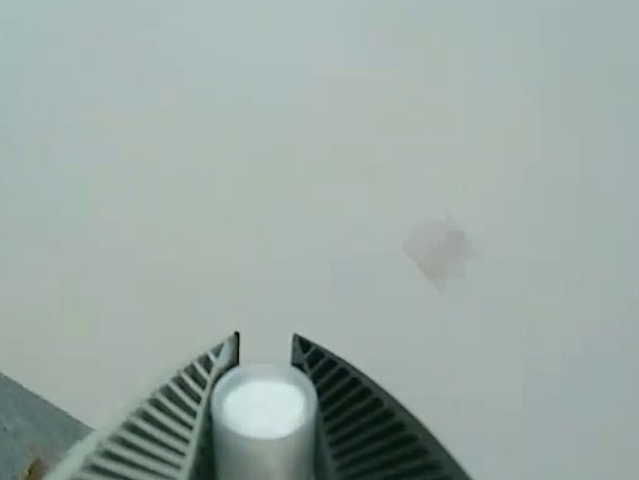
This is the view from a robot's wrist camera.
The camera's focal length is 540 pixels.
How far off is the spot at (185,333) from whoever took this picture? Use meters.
0.548

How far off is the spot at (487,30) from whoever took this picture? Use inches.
20.2

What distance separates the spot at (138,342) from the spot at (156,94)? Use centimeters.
24.3

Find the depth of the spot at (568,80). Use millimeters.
539

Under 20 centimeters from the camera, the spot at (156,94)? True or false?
false

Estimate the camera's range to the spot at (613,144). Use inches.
22.0

